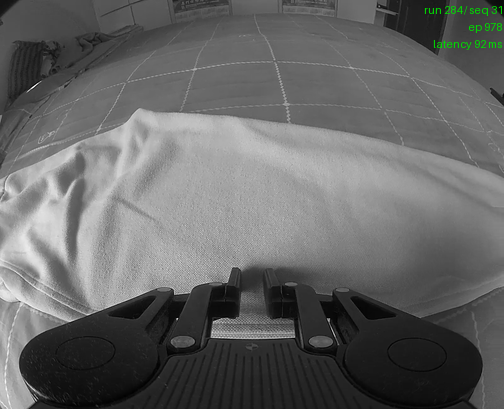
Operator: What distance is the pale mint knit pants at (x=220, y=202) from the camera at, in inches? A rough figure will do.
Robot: roughly 8 inches
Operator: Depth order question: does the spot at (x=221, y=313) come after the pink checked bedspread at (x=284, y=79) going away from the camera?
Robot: nope
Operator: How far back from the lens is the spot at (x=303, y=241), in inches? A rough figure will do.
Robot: roughly 7 inches
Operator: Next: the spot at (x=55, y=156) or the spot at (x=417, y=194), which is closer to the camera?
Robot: the spot at (x=417, y=194)
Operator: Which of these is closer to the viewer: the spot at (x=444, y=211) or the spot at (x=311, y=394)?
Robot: the spot at (x=311, y=394)
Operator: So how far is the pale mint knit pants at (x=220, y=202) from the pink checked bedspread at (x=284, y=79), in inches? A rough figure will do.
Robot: roughly 11 inches
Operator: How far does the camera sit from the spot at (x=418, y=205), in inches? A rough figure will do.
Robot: roughly 8 inches
